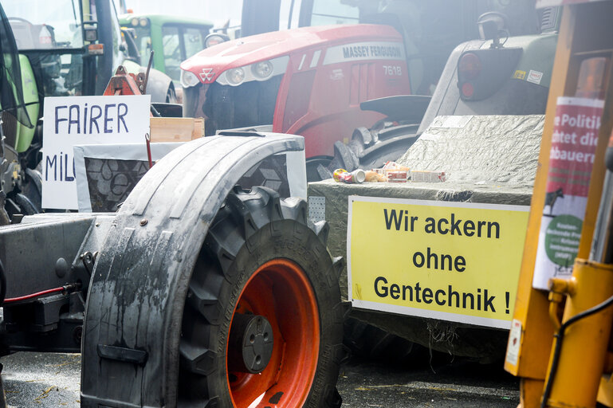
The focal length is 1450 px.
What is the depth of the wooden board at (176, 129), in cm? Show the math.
Opposite edges: (149, 129), (204, 129)
Actual span ≈ 33.0 cm
Apparent span = 204 − 149 = 55 px
Distance from the camera = focal length × actual span ÷ apparent span = 1450 × 33.0 ÷ 55 = 870.0 cm
